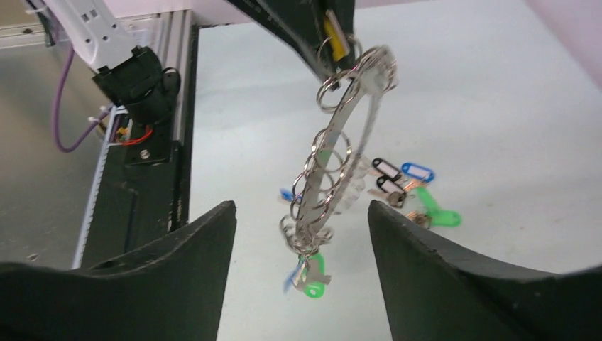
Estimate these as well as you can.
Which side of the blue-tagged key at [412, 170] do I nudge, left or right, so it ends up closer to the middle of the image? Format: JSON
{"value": "right"}
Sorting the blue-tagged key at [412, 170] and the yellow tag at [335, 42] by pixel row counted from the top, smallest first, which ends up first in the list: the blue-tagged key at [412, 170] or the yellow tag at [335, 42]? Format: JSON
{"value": "the yellow tag"}
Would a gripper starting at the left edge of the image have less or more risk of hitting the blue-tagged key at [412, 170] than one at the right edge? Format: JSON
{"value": "less"}
